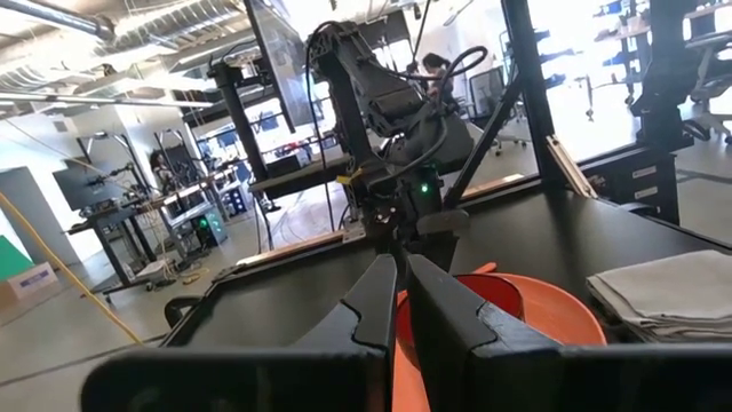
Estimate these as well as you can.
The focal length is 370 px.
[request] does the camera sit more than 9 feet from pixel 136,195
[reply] Yes
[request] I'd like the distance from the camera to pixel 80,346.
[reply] 10.4 feet
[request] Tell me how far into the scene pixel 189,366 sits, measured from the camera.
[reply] 0.1 feet
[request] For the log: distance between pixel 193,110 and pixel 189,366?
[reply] 18.7 feet
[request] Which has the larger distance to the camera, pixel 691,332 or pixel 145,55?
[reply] Pixel 145,55
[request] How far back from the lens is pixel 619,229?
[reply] 1.6 feet
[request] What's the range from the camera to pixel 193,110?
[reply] 16.5 feet
